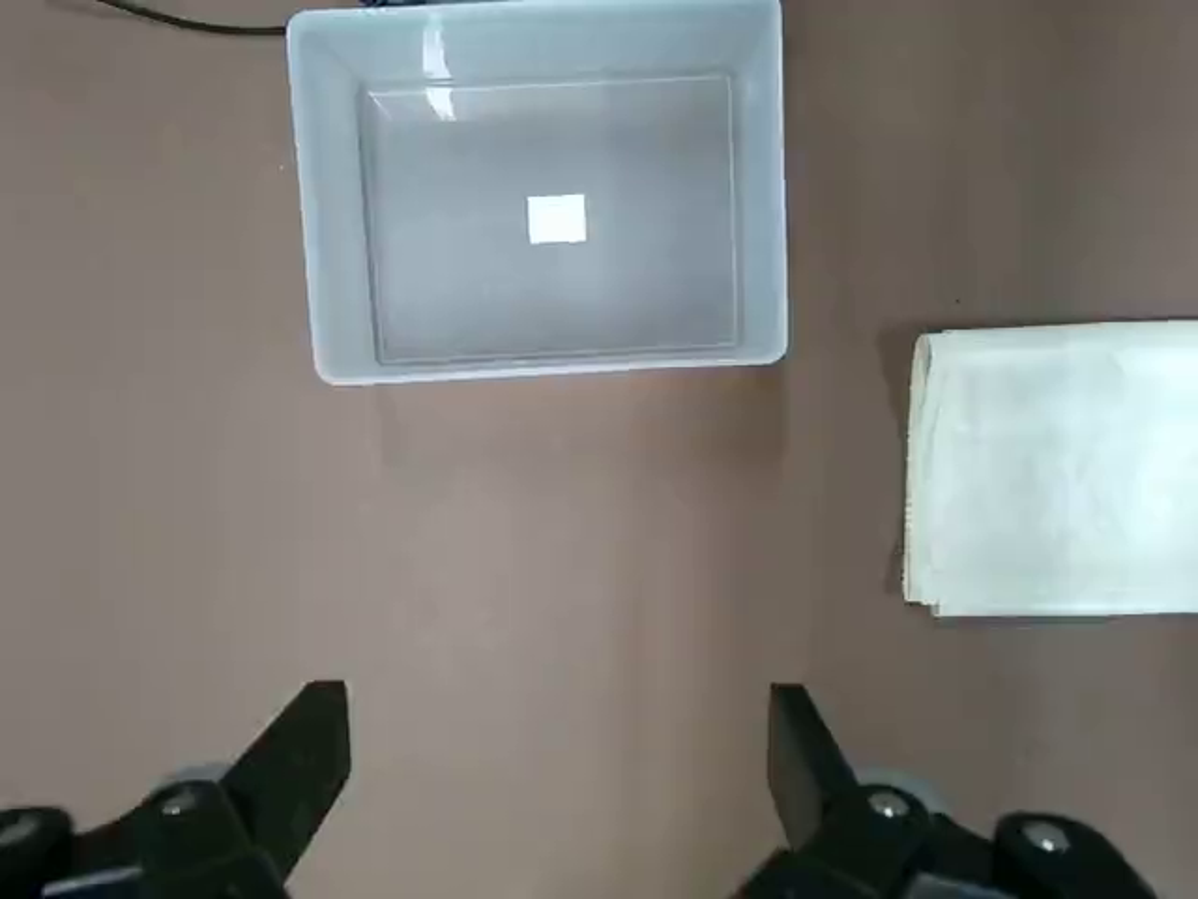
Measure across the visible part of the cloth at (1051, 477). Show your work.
Actual span ≈ 23.8 cm
Edges: (1051, 328), (1051, 615)
Apparent span = 615 − 328 = 287 px
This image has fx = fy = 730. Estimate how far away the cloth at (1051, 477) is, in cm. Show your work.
Depth = focal length × actual span / apparent span = 730 × 23.8 / 287 = 60.5 cm
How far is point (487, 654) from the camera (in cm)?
62.0
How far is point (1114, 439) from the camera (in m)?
0.583
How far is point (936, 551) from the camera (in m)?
0.600
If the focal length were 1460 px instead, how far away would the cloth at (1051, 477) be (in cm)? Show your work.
Depth = focal length × actual span / apparent span = 1460 × 23.8 / 287 = 121.1 cm
